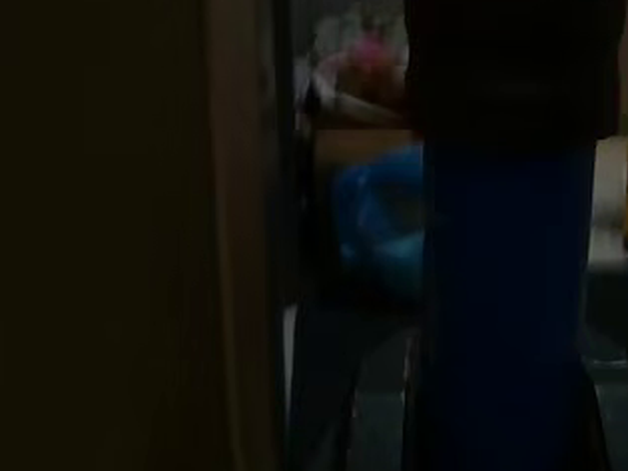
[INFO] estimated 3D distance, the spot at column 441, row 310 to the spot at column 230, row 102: 85.2 centimetres
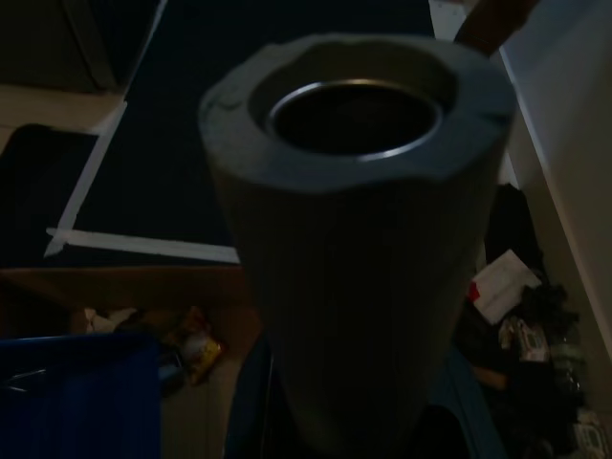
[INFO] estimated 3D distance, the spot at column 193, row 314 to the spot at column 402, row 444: 67.3 centimetres
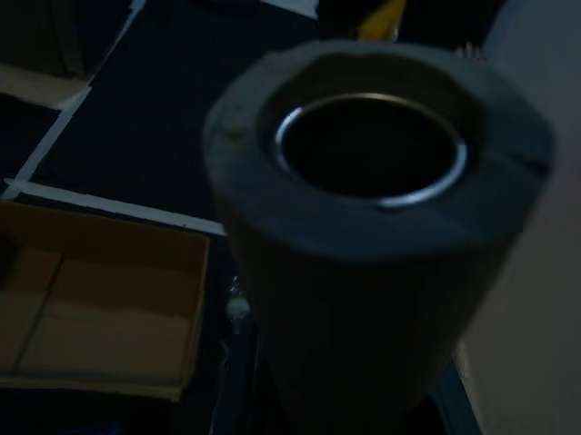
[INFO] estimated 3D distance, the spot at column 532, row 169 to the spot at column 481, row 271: 1.3 centimetres
